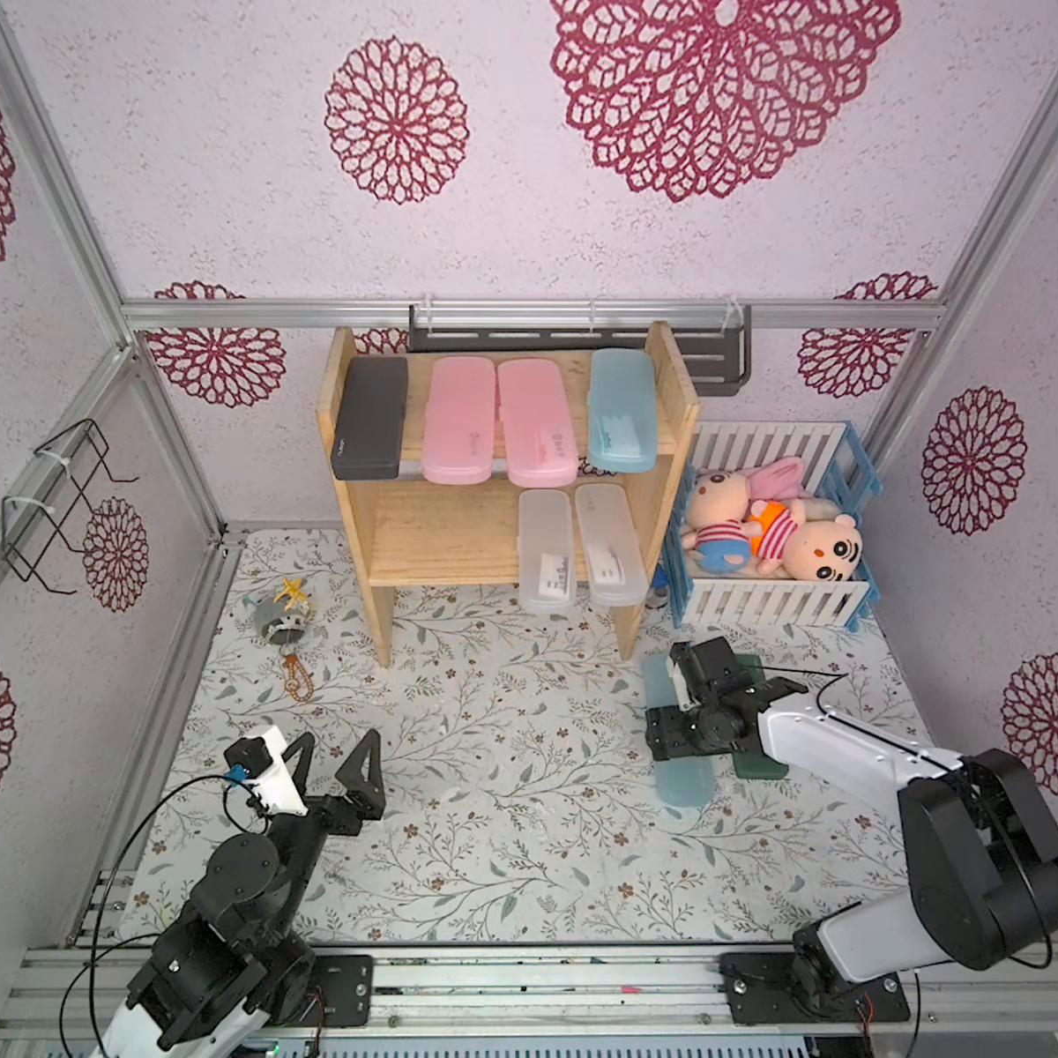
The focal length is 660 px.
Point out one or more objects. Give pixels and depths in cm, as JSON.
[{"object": "blue white toy crib", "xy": [837, 466], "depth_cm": 116.1}, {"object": "small toy with yellow star", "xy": [286, 619], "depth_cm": 102.7}, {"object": "orange striped plush doll", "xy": [808, 538], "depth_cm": 102.7}, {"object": "pink plush doll", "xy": [722, 503], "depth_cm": 106.4}]
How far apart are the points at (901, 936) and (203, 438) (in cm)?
116.5
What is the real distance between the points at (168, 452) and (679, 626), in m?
0.906
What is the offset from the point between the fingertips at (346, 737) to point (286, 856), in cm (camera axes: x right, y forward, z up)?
-2.9, -11.4, -8.5
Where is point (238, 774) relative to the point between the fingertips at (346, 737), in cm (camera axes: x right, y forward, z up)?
-6.9, -12.9, -0.4
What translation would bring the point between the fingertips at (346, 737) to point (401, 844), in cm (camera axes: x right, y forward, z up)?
4.2, 13.7, -17.2
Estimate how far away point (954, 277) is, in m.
0.918
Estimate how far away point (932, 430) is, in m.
1.023
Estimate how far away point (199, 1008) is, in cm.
53.4
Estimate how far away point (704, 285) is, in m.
0.942
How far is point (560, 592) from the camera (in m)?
0.850
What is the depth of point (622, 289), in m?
0.946
